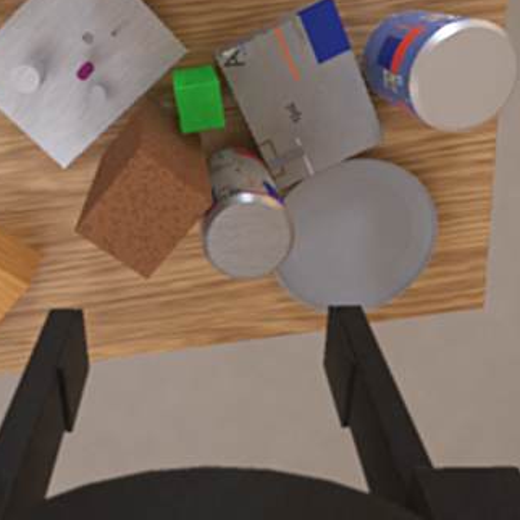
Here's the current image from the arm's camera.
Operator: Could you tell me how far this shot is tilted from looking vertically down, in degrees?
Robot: 28
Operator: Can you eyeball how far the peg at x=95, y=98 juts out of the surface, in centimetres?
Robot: 1.2
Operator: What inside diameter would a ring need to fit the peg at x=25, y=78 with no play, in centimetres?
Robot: 2.0
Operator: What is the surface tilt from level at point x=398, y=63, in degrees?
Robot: 90
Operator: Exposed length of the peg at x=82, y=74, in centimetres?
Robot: 3.4
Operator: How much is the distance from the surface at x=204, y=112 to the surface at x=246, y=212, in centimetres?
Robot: 7.8
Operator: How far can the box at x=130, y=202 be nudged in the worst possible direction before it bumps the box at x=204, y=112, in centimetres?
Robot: 0.6
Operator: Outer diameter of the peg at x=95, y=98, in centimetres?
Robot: 1.6
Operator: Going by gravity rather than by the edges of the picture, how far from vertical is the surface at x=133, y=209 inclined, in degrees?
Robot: 90
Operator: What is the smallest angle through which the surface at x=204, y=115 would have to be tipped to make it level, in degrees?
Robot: 0
